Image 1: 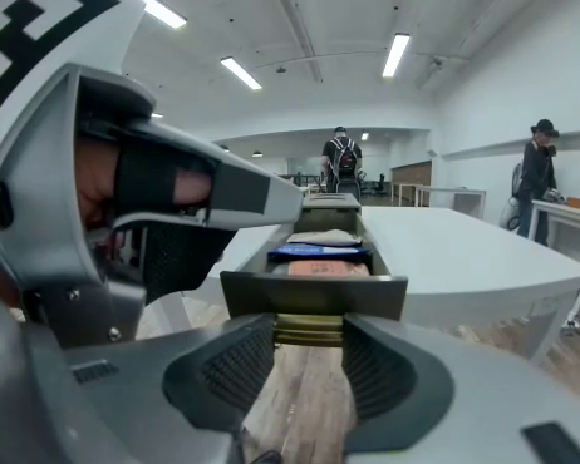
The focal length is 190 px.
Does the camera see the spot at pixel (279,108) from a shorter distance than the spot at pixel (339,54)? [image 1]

No.

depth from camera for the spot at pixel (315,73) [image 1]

11.2 feet.

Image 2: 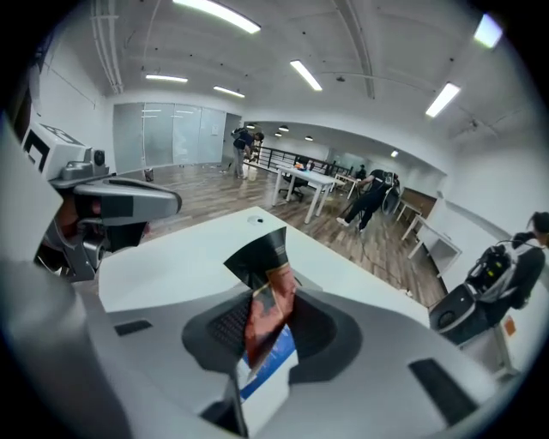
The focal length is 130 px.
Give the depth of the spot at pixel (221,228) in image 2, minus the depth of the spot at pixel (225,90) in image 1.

-12.6 feet.

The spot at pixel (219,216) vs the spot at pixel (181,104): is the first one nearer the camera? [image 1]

Yes.

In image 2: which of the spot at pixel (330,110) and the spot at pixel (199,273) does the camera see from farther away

The spot at pixel (330,110).

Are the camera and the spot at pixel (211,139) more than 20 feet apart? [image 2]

No.

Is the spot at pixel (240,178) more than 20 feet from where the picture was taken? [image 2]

No.

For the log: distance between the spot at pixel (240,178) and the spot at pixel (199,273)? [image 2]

12.1 feet.

